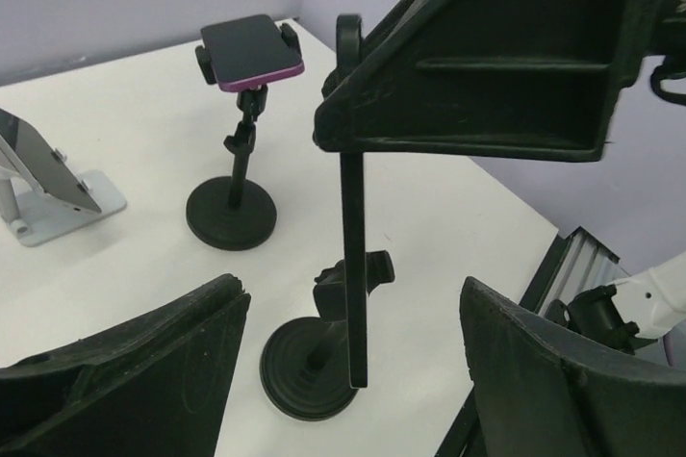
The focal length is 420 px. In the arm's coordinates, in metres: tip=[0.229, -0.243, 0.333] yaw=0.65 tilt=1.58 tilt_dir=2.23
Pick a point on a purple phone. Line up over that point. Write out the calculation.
Purple phone: at (254, 60)
Where the gripper would land: (350, 281)
Error right in the picture: about -0.069 m
Error up in the picture: about 0.251 m
Picture right, in the arm's axes = (cos(yaw), sin(yaw)) = (cos(0.65), sin(0.65)) = (0.796, 0.605)
Picture up, in the arm's axes = (-sin(yaw), cos(yaw)) = (-0.605, 0.796)
Move = error right * picture right + error up * picture up = -0.069 * (0.796, 0.605) + 0.251 * (-0.605, 0.796) = (-0.207, 0.158) m
Goal = tip + move = (0.229, -0.243) + (-0.207, 0.158) = (0.022, -0.085) m
Distance to move = sqrt((-0.207)^2 + 0.158^2) = 0.260 m
Already lined up (within 0.02 m)? 0.260 >= 0.02, so no
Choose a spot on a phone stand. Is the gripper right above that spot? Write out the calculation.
Phone stand: at (231, 212)
Where the gripper would land: (350, 281)
Error right in the picture: about -0.070 m
Error up in the picture: about 0.270 m
Picture right, in the arm's axes = (cos(yaw), sin(yaw)) = (cos(0.65), sin(0.65)) = (0.796, 0.605)
Picture up, in the arm's axes = (-sin(yaw), cos(yaw)) = (-0.605, 0.796)
Move = error right * picture right + error up * picture up = -0.070 * (0.796, 0.605) + 0.270 * (-0.605, 0.796) = (-0.219, 0.173) m
Goal = tip + move = (0.229, -0.243) + (-0.219, 0.173) = (0.010, -0.070) m
Distance to move = sqrt((-0.219)^2 + 0.173^2) = 0.279 m
Lined up (within 0.02 m)? 0.279 >= 0.02, so no
